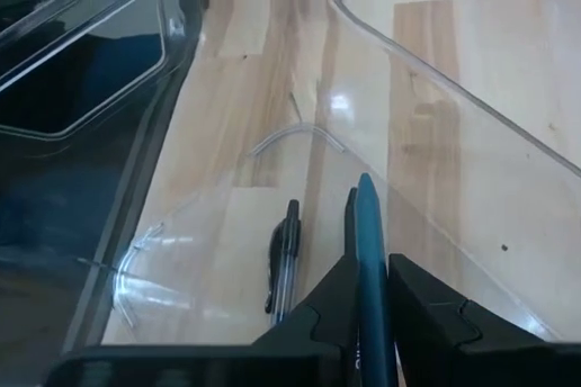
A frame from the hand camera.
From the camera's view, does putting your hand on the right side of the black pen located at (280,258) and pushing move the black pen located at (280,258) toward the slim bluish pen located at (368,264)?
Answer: no
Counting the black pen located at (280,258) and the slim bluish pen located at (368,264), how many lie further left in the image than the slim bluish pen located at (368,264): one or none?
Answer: one
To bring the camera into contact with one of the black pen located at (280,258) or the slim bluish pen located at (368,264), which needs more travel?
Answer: the black pen
